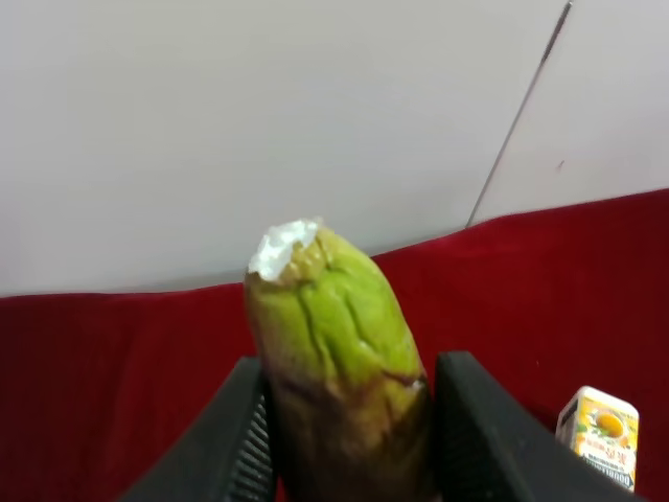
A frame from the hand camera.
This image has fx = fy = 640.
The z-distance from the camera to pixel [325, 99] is 42.1 centimetres.
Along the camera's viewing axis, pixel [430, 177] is 50.7 centimetres out.
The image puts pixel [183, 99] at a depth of 38.8 centimetres.
